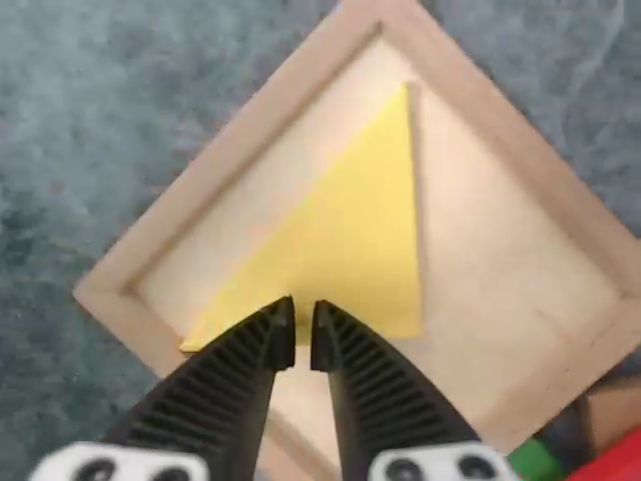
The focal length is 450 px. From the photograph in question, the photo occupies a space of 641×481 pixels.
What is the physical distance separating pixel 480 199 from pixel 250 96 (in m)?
0.072

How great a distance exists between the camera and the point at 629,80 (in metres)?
0.126

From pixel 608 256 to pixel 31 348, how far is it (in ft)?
0.567

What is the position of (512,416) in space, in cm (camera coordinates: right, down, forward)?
(5.8, 5.4, 13.6)

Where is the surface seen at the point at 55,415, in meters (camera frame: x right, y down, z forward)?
(-0.083, 0.058, 0.146)

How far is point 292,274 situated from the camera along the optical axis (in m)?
0.136

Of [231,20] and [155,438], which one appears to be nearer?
[155,438]

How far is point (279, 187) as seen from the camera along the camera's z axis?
133mm

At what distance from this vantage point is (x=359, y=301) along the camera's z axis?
0.447ft

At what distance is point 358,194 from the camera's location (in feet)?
0.430

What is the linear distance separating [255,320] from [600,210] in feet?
0.319

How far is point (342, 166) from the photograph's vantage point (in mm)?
130

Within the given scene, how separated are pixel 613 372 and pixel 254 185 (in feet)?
0.395

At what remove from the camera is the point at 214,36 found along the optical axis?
129 millimetres

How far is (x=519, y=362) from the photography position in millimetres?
135

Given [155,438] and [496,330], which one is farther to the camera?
[496,330]
